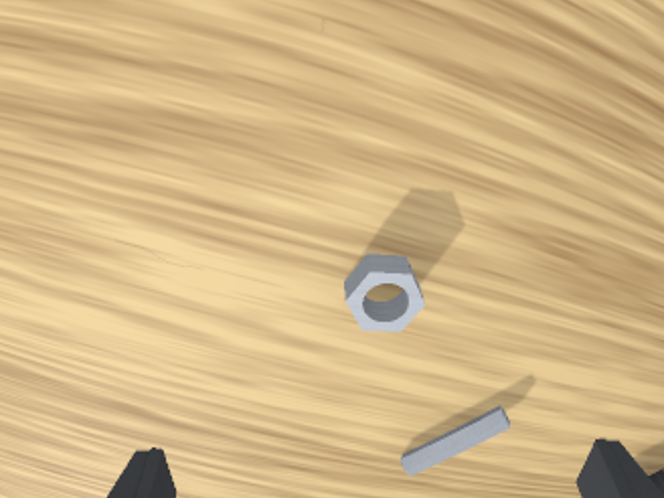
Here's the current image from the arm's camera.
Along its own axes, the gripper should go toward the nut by 0.5 cm right and 0.6 cm up.
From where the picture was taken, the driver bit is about 15.5 cm away.
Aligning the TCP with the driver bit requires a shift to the right.
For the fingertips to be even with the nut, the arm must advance 4.5 cm.
